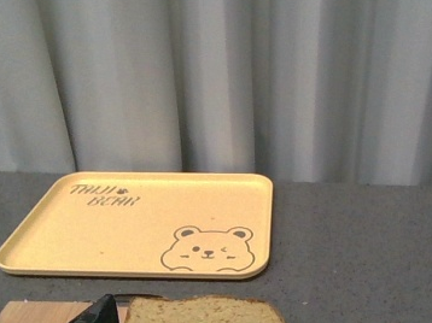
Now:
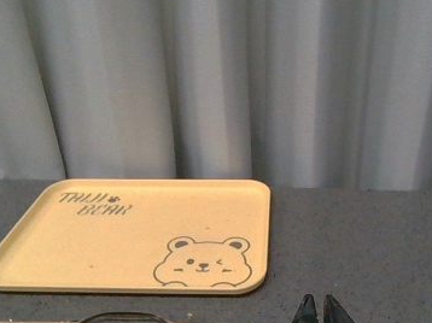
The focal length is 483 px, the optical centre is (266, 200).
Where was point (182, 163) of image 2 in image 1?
[188, 157]
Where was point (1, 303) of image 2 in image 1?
[16, 285]
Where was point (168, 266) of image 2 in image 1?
[175, 253]
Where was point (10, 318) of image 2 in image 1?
[25, 299]
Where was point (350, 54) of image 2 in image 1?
[350, 53]
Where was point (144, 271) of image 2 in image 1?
[152, 257]
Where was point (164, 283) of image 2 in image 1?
[171, 268]
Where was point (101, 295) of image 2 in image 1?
[111, 279]
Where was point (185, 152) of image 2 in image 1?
[191, 147]
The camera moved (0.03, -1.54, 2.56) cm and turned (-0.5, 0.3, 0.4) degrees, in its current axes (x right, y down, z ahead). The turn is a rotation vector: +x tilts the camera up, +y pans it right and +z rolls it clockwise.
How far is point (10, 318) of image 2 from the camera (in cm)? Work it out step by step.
In image 1: (25, 299)
Lens distortion: small
With the camera's turn undone = (25, 299) rotated by (0.5, -0.3, -0.4) degrees = (23, 297)
Disparity in y = 297 - 318 = -21 px
Pixels from centre = 297 - 200 = 97 px
Depth = (focal length · move down - pixels from centre · move ahead) / disparity = (483 · (-1.54) - 97 · 2.56) / (-21) = (-743.82 - 248.32) / (-21) = -992.14 / (-21) = 47.2 cm
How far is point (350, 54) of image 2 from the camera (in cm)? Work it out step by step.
In image 1: (350, 53)
Lens distortion: small
With the camera's turn undone = (350, 53) rotated by (0.5, -0.3, -0.4) degrees = (347, 48)
Disparity in y = 48 - 54 = -6 px, too small to triangulate
Depth ≈ 62.3 cm
